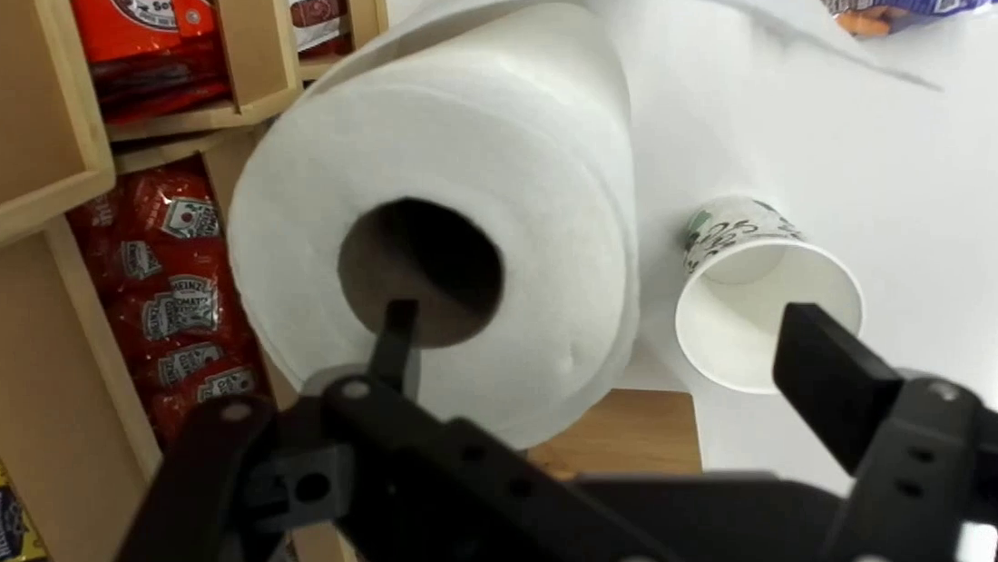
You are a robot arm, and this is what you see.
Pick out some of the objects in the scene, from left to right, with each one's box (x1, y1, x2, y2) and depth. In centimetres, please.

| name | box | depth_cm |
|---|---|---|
| red ketchup packet | [66, 186, 122, 248] | 29.4 |
| red ketchup packet | [106, 291, 181, 361] | 32.3 |
| red ketchup packet | [122, 170, 220, 250] | 30.8 |
| red ketchup packet | [132, 335, 227, 391] | 33.5 |
| red ketchup packet | [153, 238, 250, 347] | 31.5 |
| white paper towel roll | [229, 4, 639, 448] | 14.6 |
| white paper cup | [676, 196, 864, 394] | 42.6 |

